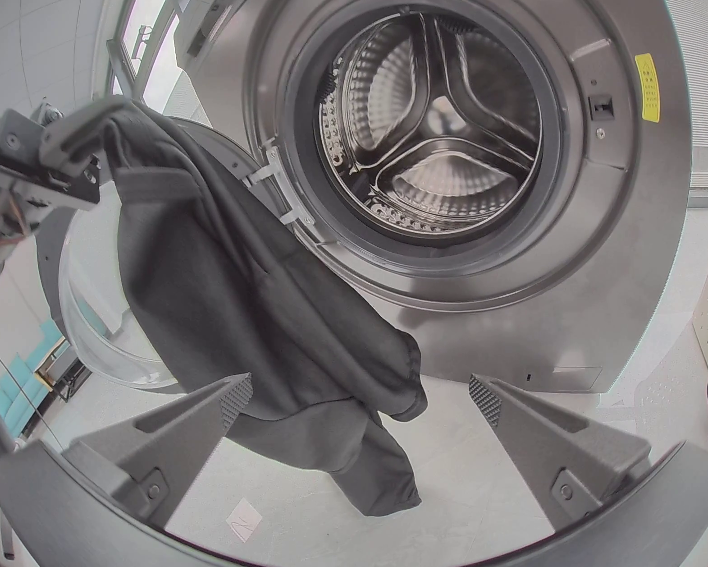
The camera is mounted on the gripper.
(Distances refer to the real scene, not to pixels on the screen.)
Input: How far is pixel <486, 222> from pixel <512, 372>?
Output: It comes to 26.9 centimeters.
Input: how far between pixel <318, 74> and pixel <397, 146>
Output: Estimated: 30.4 centimeters.
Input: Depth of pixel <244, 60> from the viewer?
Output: Close to 20.4 centimeters.
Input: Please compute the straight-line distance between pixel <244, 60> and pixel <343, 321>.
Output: Around 34.2 centimeters, point to point.
